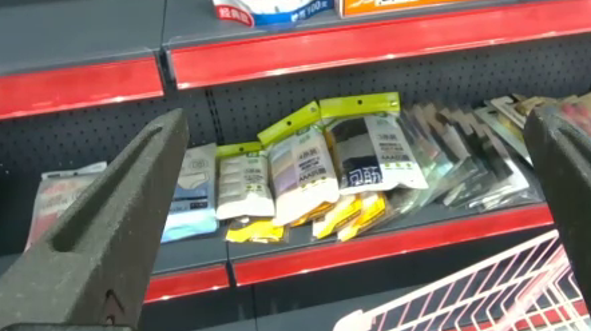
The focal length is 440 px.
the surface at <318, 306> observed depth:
108.8 centimeters
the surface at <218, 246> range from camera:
76.4 centimeters
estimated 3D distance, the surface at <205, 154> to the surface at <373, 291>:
56.7 centimeters
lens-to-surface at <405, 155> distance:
75.7 centimeters
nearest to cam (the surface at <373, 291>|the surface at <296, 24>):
the surface at <296, 24>
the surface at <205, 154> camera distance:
85.3 centimeters
